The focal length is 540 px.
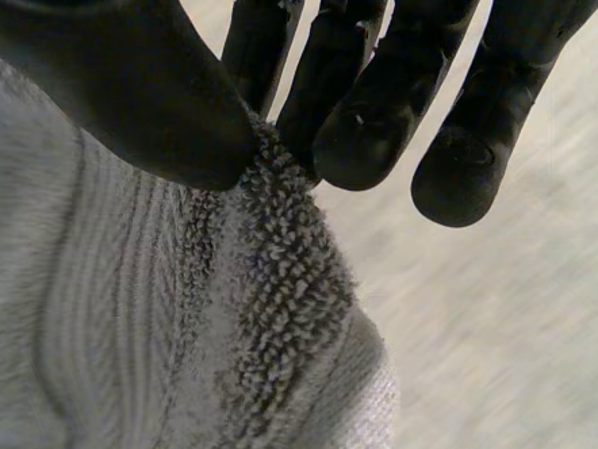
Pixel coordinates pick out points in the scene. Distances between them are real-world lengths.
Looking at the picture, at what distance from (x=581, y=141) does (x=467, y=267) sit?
0.192 metres

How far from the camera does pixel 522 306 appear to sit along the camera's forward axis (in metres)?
0.575

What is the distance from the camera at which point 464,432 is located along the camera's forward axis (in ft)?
1.813

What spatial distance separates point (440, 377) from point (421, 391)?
25mm

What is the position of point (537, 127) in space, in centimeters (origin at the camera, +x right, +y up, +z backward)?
(27.2, 11.0, -61.4)

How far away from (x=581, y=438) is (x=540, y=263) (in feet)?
0.596

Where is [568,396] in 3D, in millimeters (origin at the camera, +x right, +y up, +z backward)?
(277, -177, -549)

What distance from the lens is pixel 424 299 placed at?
589 mm

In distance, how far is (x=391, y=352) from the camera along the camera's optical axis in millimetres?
580

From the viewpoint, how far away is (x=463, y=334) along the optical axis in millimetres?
575

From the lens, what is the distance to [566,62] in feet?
2.045

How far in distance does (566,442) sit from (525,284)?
0.163m

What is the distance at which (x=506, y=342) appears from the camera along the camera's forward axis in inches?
22.38

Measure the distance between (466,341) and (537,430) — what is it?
11.1cm

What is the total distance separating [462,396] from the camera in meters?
0.561

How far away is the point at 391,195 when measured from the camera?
0.620 metres

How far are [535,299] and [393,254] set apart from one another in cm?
15.7

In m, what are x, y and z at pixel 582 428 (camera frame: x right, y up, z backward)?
(0.287, -0.206, -0.541)
